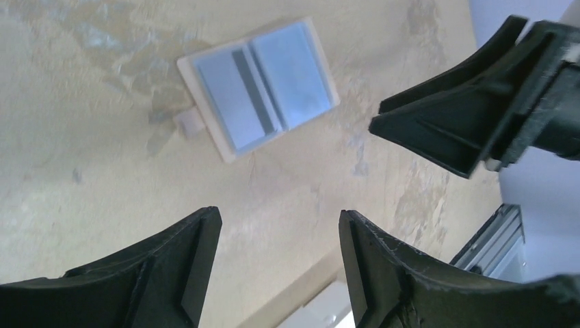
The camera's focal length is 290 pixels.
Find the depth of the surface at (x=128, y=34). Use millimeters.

Approximately 238 mm

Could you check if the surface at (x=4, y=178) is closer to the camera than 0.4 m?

Yes

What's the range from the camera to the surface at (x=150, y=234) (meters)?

Approximately 0.254 m

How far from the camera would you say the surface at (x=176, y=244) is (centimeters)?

Approximately 9.4 cm

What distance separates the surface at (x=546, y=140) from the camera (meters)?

Approximately 0.196 m

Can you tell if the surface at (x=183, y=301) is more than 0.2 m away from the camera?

No

